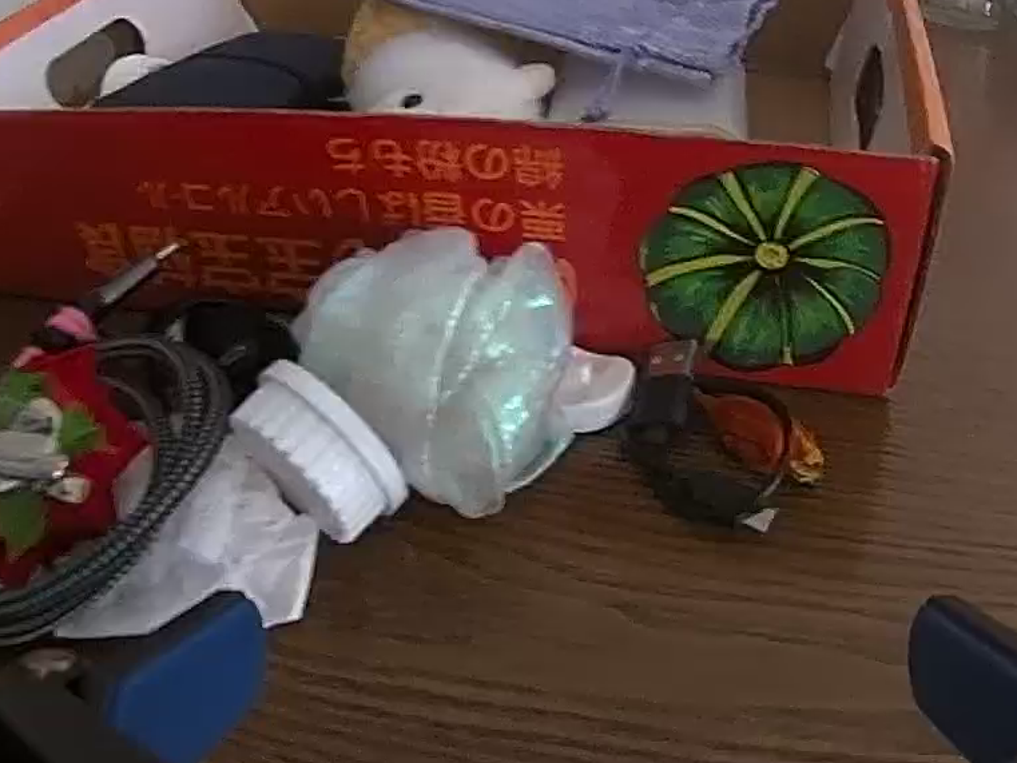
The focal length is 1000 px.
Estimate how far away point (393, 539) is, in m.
0.219
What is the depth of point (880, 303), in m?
0.235
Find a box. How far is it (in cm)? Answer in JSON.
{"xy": [783, 249], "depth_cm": 23.0}
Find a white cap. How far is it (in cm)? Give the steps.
Location: (316, 448)
Endpoints: (255, 390), (381, 515)
Apparent size = √((381 − 255)² + (515 − 390)²) = 177 px
Actual size ≈ 3.7 cm
Depth = focal length × actual size ÷ apparent size = 1000 × 3.7 ÷ 177 = 20.9 cm
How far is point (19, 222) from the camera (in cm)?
27.2
